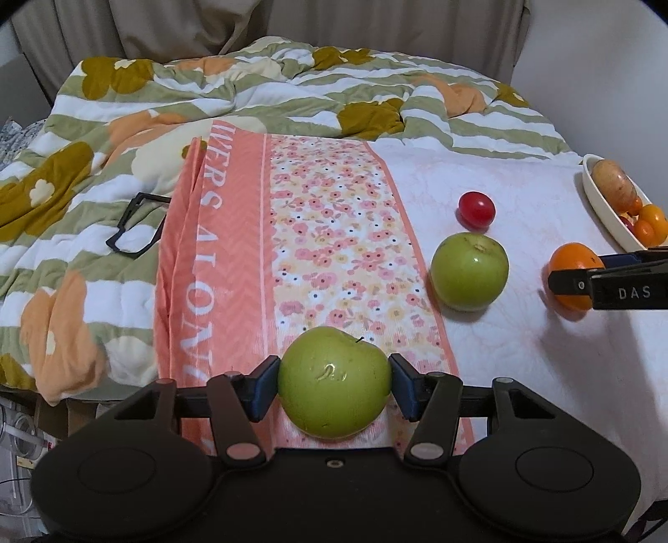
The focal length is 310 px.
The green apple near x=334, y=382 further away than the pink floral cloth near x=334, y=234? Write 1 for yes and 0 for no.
0

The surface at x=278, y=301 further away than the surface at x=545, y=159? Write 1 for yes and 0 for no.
0

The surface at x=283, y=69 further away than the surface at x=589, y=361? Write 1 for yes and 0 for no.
1

